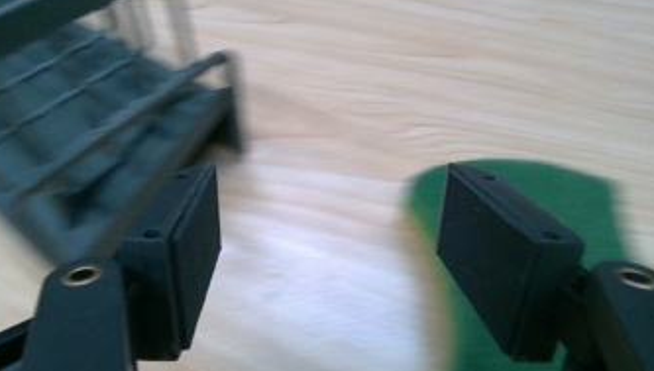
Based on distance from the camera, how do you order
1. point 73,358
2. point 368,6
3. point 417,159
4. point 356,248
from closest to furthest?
1. point 73,358
2. point 356,248
3. point 417,159
4. point 368,6

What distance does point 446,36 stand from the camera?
274 millimetres

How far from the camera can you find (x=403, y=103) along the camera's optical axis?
0.759 ft

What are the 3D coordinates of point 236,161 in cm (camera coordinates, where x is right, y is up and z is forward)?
(-4.3, 1.1, 20.1)

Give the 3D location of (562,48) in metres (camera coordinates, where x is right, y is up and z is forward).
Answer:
(0.143, 0.084, 0.269)

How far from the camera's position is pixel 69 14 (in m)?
0.098

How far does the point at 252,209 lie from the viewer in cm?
18.3

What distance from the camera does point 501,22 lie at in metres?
0.287

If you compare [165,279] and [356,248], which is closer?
[165,279]

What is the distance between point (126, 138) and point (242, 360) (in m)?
0.094

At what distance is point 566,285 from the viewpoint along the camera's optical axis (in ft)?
0.247

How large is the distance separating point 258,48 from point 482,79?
0.437 feet

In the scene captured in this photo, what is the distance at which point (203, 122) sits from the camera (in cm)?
16.7

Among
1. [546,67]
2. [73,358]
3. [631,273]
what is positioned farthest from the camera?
[546,67]

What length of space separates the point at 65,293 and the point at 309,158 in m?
0.150

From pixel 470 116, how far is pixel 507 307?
162 millimetres

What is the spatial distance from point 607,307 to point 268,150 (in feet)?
0.531

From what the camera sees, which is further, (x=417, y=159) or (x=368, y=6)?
(x=368, y=6)

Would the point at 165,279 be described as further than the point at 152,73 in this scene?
No

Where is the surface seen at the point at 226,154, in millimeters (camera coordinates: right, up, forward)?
(-49, 15, 203)

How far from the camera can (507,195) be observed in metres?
0.089

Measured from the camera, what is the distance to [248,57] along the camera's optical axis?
0.255 metres

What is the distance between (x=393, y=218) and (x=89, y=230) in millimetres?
119
